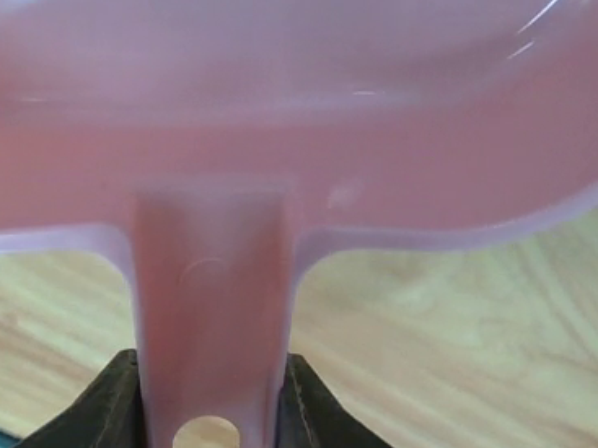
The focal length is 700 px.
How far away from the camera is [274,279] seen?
0.356ft

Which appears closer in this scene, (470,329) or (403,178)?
(403,178)

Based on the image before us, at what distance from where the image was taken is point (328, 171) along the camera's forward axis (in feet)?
0.37

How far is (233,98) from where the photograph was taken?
0.386 feet

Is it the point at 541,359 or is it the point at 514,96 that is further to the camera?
the point at 541,359

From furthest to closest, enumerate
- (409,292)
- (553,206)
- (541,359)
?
(541,359)
(409,292)
(553,206)

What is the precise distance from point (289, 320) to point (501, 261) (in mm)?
79

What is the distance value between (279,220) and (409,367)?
11.9cm

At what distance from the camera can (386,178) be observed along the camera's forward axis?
0.371 ft

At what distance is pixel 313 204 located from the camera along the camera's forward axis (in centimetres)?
10.8

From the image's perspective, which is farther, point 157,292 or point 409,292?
point 409,292

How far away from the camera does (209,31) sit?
112 millimetres

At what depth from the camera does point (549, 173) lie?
4.20 inches

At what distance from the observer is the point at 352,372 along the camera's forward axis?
0.21 metres

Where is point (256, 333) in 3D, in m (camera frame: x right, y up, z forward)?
(-0.007, -0.018, 0.111)

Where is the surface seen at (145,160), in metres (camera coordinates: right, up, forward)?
(-0.025, 0.010, 0.110)

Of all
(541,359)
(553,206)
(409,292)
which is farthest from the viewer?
(541,359)

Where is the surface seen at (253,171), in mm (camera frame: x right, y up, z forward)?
(-7, 8, 110)

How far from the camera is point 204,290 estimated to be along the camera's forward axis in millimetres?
107

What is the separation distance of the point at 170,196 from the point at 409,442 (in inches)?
7.13

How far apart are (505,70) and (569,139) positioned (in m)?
0.02

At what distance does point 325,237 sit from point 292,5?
0.119 ft
